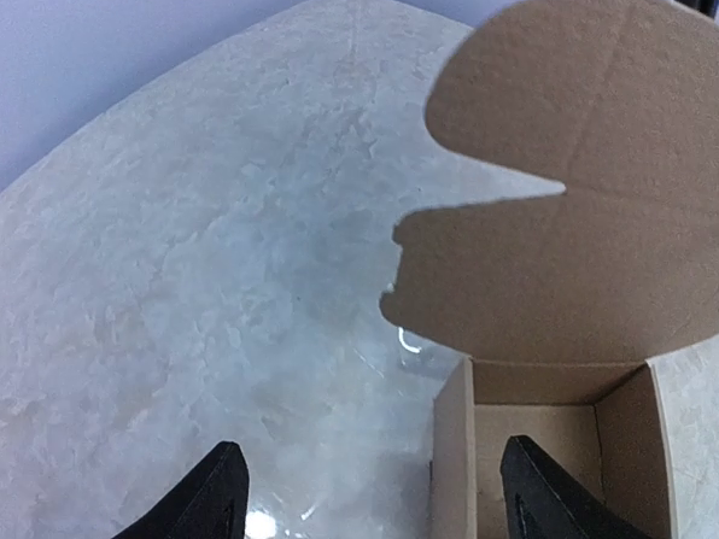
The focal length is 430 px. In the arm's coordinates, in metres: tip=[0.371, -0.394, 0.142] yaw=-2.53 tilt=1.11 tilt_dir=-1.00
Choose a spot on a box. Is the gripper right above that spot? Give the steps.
Box: pixel (612, 93)
Going straight down, the gripper lands at: (358, 499)
Error right in the picture ≈ 0.058 m
Error up in the picture ≈ 0.068 m
Picture right, in the arm's axes = (cos(yaw), sin(yaw)) = (cos(-2.53), sin(-2.53)) = (-0.819, -0.574)
Picture up, in the arm's axes = (-sin(yaw), cos(yaw)) = (0.574, -0.819)
Move = error right × picture right + error up × picture up = 0.058 × (-0.819, -0.574) + 0.068 × (0.574, -0.819) = (-0.008, -0.089) m
New position = tip + move = (0.371, -0.394) + (-0.008, -0.089) = (0.363, -0.483) m
Distance to move = √((-0.008)² + (-0.089)²) = 0.089 m
Lined up (within 0.02 m)? 0.089 ≥ 0.02, so no
